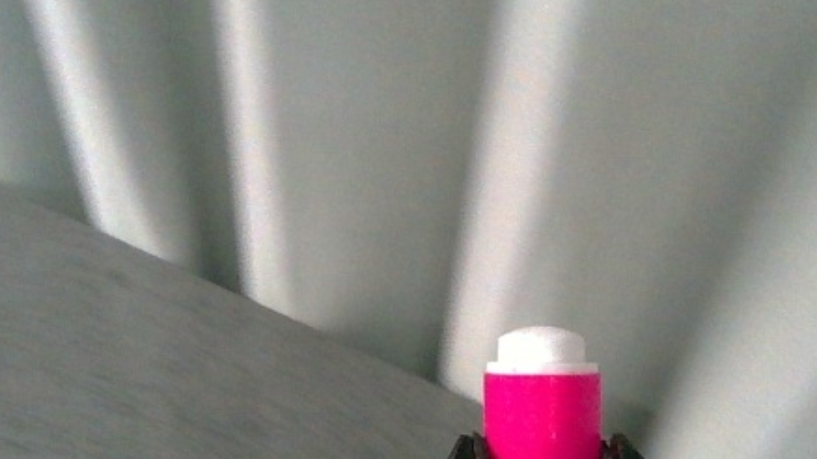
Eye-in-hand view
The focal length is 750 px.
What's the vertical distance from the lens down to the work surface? The lens's height over the work surface is 30.2 centimetres.
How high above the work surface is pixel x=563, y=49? Measured up from the work surface, pixel x=563, y=49 is at 20.2 centimetres.
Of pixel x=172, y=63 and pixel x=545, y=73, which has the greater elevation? The one that's higher is pixel x=545, y=73.
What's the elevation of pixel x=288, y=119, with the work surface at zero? Pixel x=288, y=119 is 13.6 centimetres above the work surface.
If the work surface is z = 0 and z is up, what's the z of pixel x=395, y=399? Pixel x=395, y=399 is 0.0 centimetres above the work surface.
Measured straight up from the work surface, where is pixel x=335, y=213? Measured up from the work surface, pixel x=335, y=213 is at 8.0 centimetres.
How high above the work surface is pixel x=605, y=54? Measured up from the work surface, pixel x=605, y=54 is at 20.1 centimetres.
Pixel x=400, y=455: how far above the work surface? Relative to the work surface, the height of pixel x=400, y=455 is 0.0 centimetres.
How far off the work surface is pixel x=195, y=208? Measured up from the work surface, pixel x=195, y=208 is at 3.2 centimetres.
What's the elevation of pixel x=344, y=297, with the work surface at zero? Relative to the work surface, the height of pixel x=344, y=297 is 2.0 centimetres.
